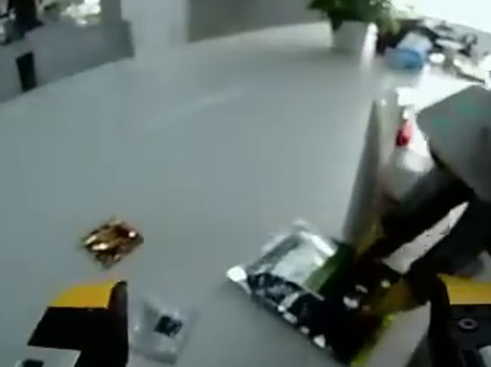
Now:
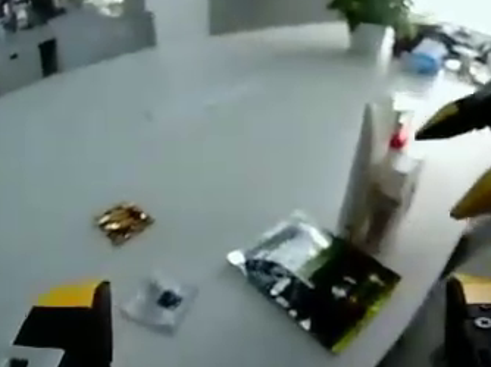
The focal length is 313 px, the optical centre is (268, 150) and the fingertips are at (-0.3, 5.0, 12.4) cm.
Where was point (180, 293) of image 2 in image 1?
[179, 317]
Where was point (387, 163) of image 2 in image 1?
[394, 162]
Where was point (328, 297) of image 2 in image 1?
[340, 308]
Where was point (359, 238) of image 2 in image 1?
[366, 243]
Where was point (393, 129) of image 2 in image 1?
[398, 126]
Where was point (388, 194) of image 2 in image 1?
[395, 194]
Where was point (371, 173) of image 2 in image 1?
[378, 174]
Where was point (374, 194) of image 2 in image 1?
[381, 196]
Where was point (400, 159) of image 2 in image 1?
[406, 156]
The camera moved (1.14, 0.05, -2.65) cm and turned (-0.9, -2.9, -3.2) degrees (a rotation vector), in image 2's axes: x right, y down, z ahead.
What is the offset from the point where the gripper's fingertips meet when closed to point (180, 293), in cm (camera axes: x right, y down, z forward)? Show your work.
Match in image 1: (179, 317)
Lens distortion: too large to triangulate
Depth by eye ≈ 28.6 cm
Right of the camera ≈ -9.0 cm
Down from the camera ≈ 14.6 cm
From the fingertips = (right, down, depth) - fingertips = (-9.0, 14.6, 28.6) - (-0.3, 5.0, 12.4) = (-8.7, 9.6, 16.2) cm
Would closing now pinch that exact spot? no
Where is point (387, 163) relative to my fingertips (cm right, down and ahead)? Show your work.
Match in image 1: (394, 162)
Lens distortion: small
Without the rotation = (394, 162) rotated by (0.9, 2.9, 3.2) degrees = (412, 165)
Shift in x = 412 - 387 = 25 px
Pixels from centre = 412 - 268 = 144 px
Depth = (focal length * move right - pixels from centre * move ahead) / shift = (313 * 1.14 - 144 * (-2.65)) / 25 = (356.82 - (-381.6)) / 25 = 738.42 / 25 = 29.5 cm
Right of the camera ≈ 11.8 cm
Down from the camera ≈ 1.3 cm
From the fingertips = (right, down, depth) - fingertips = (11.8, 1.3, 29.5) - (-0.3, 5.0, 12.4) = (12.1, -3.7, 17.1) cm
Would closing now pinch that exact spot? no
